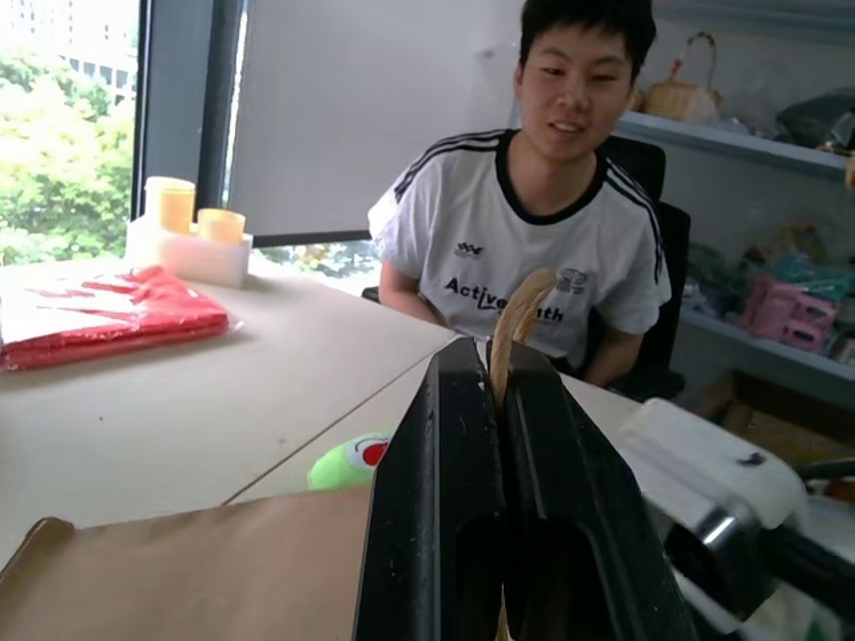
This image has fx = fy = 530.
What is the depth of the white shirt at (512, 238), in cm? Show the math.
True size ≈ 52.3 cm
Edges: (381, 200), (668, 283)
Apparent size = √((668 − 381)² + (283 − 200)²) = 299 px
Distance from the camera = focal length × true size / apparent size = 530 × 52.3 / 299 = 92.7 cm
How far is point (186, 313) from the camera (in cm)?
52.5
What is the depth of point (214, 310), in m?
0.552
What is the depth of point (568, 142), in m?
0.775
